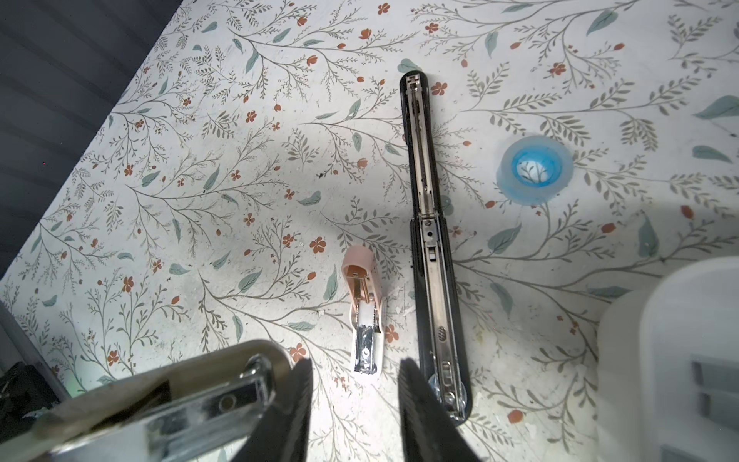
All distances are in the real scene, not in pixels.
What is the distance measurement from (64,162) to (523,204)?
688mm

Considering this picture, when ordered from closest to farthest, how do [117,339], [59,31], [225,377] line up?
1. [225,377]
2. [117,339]
3. [59,31]

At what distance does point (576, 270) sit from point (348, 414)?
212mm

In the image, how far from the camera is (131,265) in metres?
0.329

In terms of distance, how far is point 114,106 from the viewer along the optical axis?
1.436 feet

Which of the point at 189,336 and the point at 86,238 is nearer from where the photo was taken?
the point at 189,336

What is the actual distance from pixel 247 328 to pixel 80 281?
0.273 m

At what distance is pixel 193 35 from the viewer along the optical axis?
0.431m

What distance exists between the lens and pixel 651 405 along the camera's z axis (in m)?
0.123

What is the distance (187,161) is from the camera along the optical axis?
35.3 centimetres

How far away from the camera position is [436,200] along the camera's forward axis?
0.217 metres

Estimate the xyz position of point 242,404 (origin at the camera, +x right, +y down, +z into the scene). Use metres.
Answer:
(-0.035, 0.052, 0.080)

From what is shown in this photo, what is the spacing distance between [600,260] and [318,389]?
0.813 feet

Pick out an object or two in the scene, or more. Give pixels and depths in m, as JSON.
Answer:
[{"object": "tray", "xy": [624, 360], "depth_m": 0.144}, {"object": "stapler", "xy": [429, 240], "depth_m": 0.211}]

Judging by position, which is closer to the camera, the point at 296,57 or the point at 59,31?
the point at 296,57

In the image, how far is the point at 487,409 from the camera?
192mm

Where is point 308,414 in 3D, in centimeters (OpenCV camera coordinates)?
(-1.6, 6.0, 8.8)

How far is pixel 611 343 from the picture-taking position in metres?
0.159
